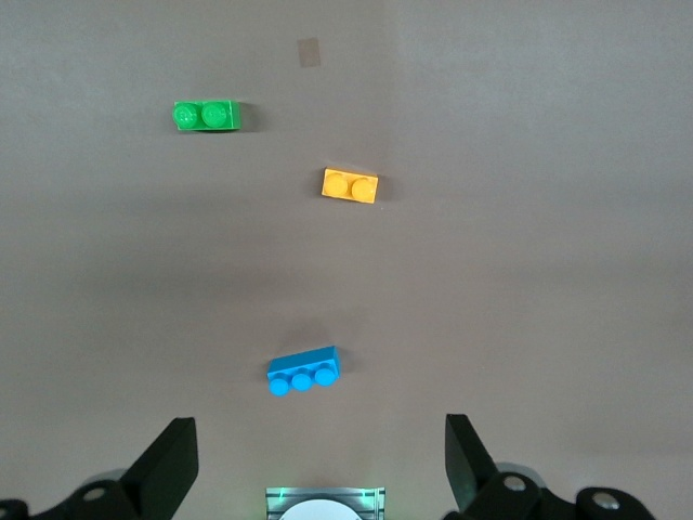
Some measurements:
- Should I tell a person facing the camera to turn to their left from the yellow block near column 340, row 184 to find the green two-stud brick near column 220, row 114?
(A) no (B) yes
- A
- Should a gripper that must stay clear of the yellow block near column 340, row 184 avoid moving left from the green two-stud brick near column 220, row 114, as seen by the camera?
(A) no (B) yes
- A
